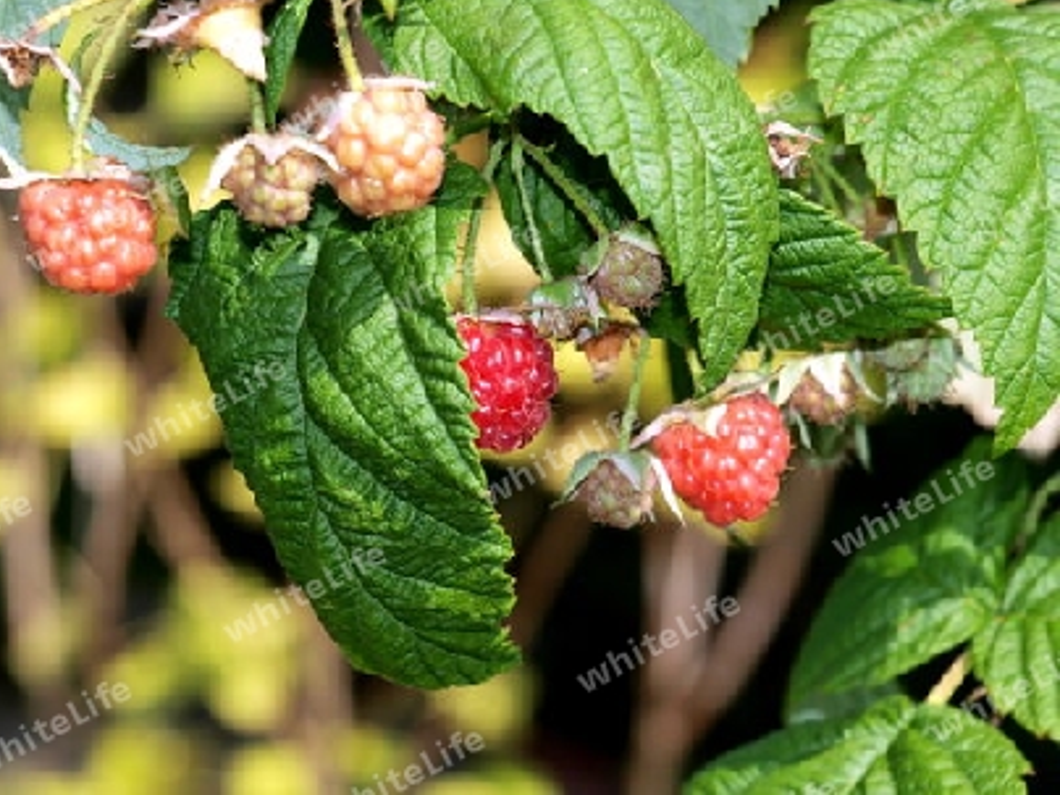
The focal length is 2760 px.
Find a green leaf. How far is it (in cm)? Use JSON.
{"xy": [360, 426], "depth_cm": 33.5}
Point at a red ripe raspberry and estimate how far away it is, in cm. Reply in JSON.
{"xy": [87, 232], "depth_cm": 33.4}
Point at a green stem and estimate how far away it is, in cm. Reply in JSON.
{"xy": [101, 77], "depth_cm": 33.8}
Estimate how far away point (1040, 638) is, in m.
0.422
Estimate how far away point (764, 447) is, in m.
0.374
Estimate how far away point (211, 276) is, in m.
0.346
